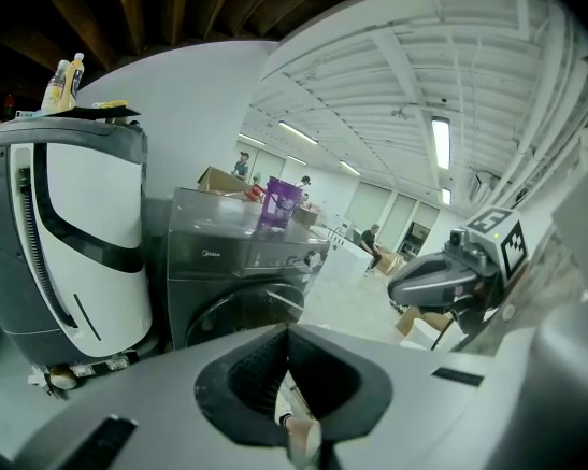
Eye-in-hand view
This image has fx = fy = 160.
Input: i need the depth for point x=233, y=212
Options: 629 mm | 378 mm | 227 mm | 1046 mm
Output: 629 mm
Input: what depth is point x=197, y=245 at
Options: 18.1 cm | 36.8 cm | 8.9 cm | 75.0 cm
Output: 36.8 cm
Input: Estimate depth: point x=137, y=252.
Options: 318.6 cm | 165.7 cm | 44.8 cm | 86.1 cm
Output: 44.8 cm
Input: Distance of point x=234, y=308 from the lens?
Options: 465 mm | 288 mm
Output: 465 mm
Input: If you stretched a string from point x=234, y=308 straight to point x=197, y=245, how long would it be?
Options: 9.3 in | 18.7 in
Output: 9.3 in
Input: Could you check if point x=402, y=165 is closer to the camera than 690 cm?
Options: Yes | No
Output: Yes
